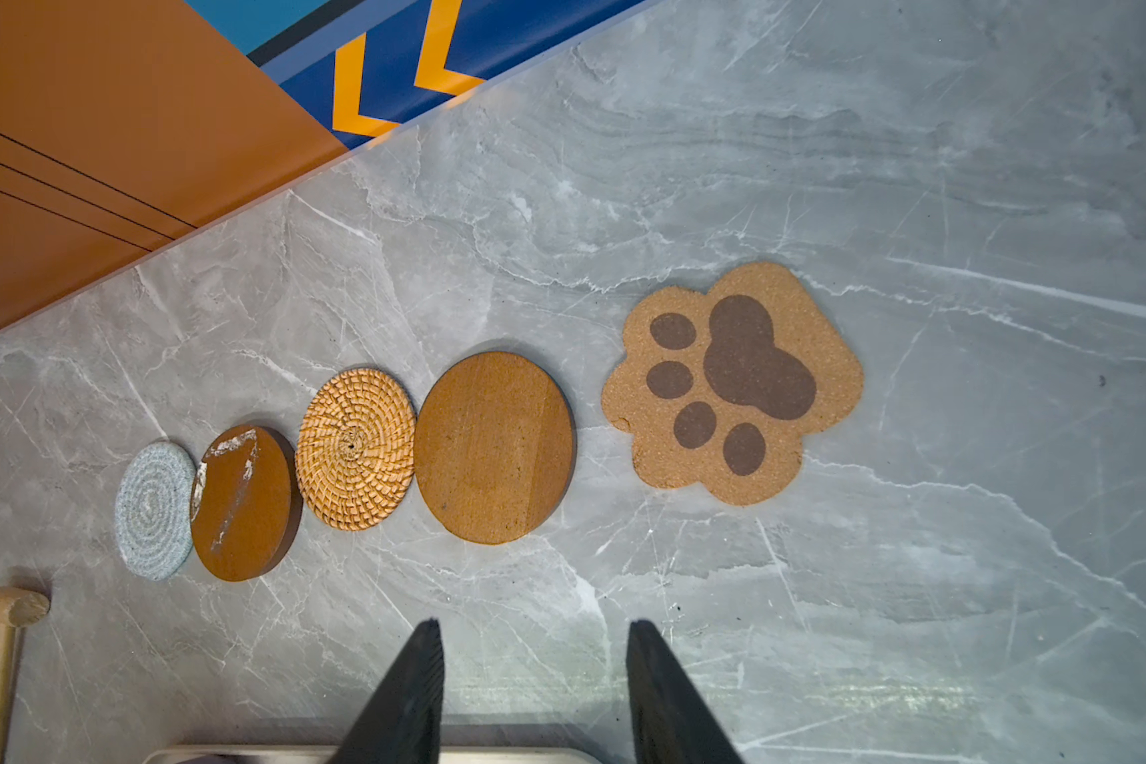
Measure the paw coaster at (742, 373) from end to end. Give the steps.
Actual size ~ 11.6 cm
Edge pixels: (653, 293), (793, 476)
Size in pixels = sqrt((793 - 653)**2 + (476 - 293)**2) = 230 px
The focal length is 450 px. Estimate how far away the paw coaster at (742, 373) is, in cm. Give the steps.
Distance = focal length * actual size / size in pixels = 450 * 11.6 / 230 = 22.7 cm
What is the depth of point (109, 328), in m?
0.460
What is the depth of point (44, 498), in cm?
45.6
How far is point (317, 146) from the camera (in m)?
0.397
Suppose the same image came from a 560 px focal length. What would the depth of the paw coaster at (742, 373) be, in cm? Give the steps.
Distance = focal length * actual size / size in pixels = 560 * 11.6 / 230 = 28.2 cm
